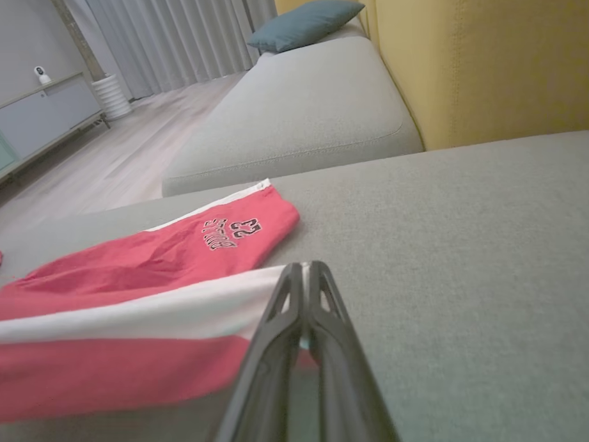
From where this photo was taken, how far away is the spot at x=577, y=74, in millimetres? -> 423
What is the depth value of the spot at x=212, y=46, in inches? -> 138.6
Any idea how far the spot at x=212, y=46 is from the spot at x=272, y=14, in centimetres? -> 72.7
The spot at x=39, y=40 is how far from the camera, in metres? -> 2.782
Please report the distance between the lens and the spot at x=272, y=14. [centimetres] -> 330.7
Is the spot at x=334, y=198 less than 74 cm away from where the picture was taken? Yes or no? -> yes
